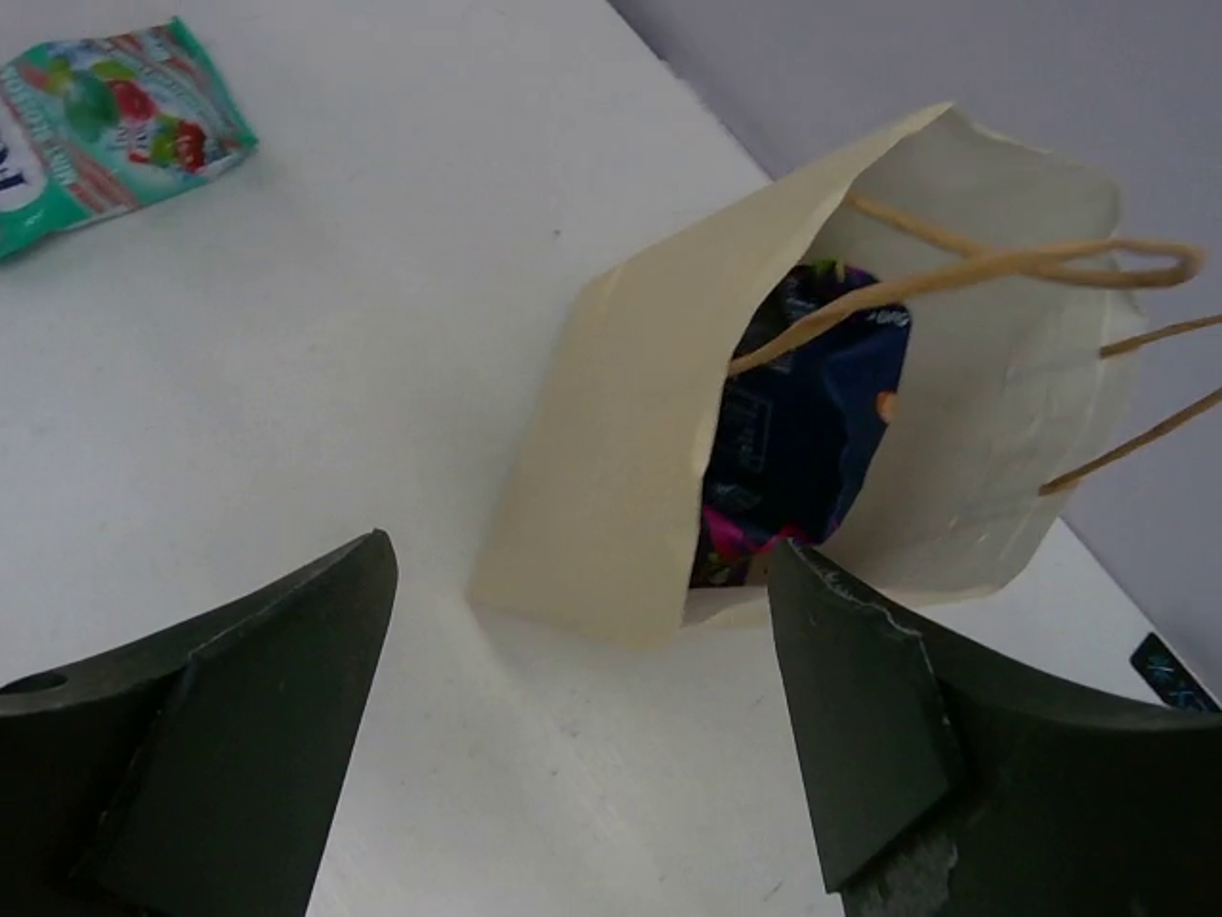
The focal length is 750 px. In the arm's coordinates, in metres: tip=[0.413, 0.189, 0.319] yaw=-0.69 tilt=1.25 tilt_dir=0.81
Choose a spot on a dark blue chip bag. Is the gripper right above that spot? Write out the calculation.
Dark blue chip bag: pixel (825, 404)
Going straight down, the gripper lands at: (484, 677)
Offset right in the image: about 0.115 m
Offset up in the image: about 0.091 m
Image right, in the arm's axes = (cos(yaw), sin(yaw)) = (cos(-0.69), sin(-0.69)) = (0.771, -0.637)
Image up, in the arm's axes = (-sin(yaw), cos(yaw)) = (0.637, 0.771)
Move = offset right * image right + offset up * image up = 0.115 * (0.771, -0.637) + 0.091 * (0.637, 0.771) = (0.147, -0.003) m
Goal = tip + move = (0.413, 0.189) + (0.147, -0.003) = (0.560, 0.186) m
Length of the move = sqrt(0.147^2 + (-0.003)^2) = 0.147 m
Lined up (within 0.02 m)? 0.147 >= 0.02, so no
